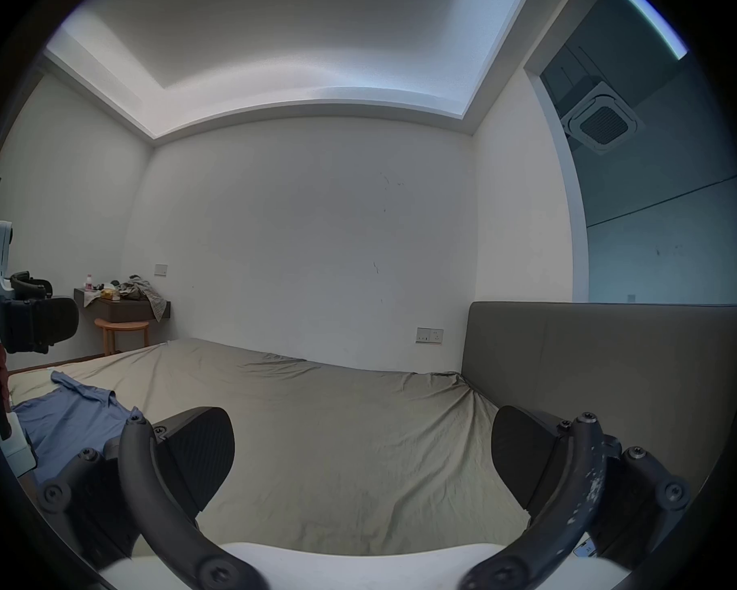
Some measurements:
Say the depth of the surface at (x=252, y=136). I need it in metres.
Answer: ~1.48 metres
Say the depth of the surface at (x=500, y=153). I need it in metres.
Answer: ~1.12 metres
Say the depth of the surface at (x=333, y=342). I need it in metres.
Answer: ~1.45 metres
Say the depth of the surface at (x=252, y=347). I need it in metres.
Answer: ~1.44 metres
